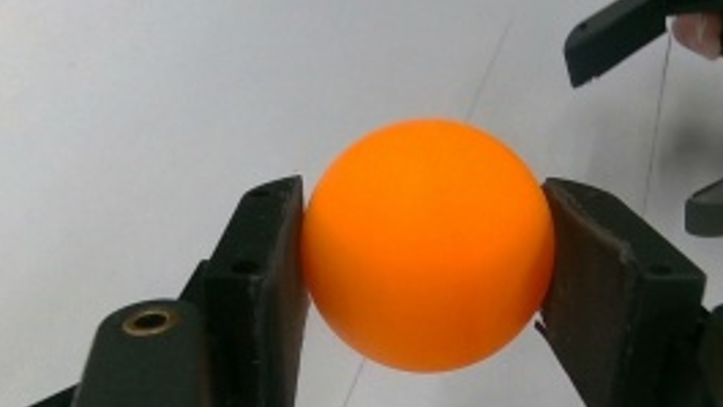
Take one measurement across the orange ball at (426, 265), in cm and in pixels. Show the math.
Real span ≈ 3.5 cm
Edges: (426, 121), (426, 370)
Span in pixels = 370 - 121 = 249 px
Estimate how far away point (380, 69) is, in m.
0.33
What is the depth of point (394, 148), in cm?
8.1
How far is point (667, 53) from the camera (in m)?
0.35
